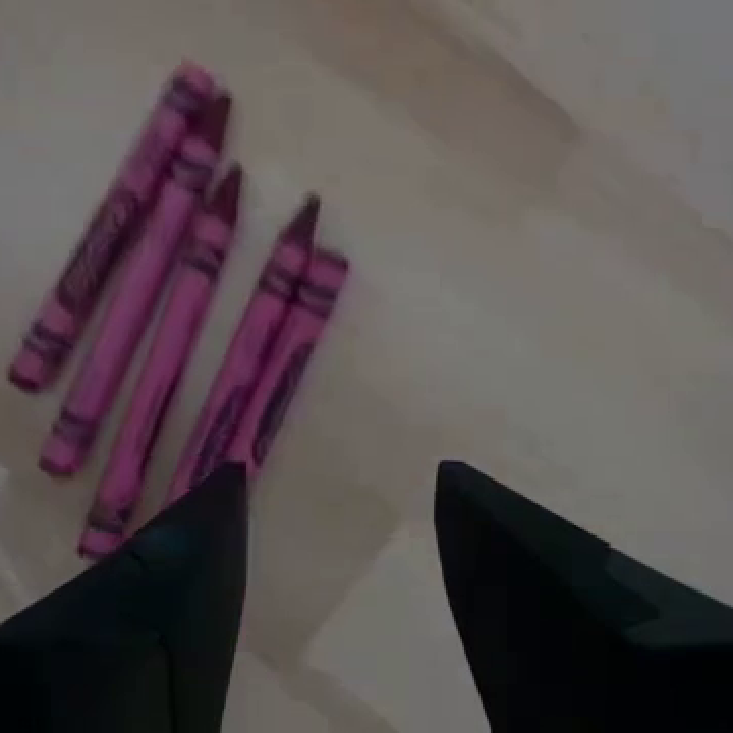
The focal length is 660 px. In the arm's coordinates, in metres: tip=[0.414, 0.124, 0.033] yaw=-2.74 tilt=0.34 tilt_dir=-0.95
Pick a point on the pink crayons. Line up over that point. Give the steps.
Pink crayons: at (188, 306)
Spot straight below the gripper: (348, 446)
Offset right in the picture ≈ -0.035 m
Offset up in the picture ≈ 0.031 m
Picture right, in the arm's axes = (cos(yaw), sin(yaw)) = (cos(-2.74), sin(-2.74)) = (-0.920, -0.391)
Picture up, in the arm's axes = (-sin(yaw), cos(yaw)) = (0.391, -0.920)
Move = offset right × picture right + offset up × picture up = -0.035 × (-0.920, -0.391) + 0.031 × (0.391, -0.920) = (0.044, -0.015) m
New position = tip + move = (0.414, 0.124) + (0.044, -0.015) = (0.458, 0.109) m
Distance to move = √(0.044² + (-0.015)²) = 0.046 m
Lined up before moving (within 0.02 m)? 0.046 ≥ 0.02, so no
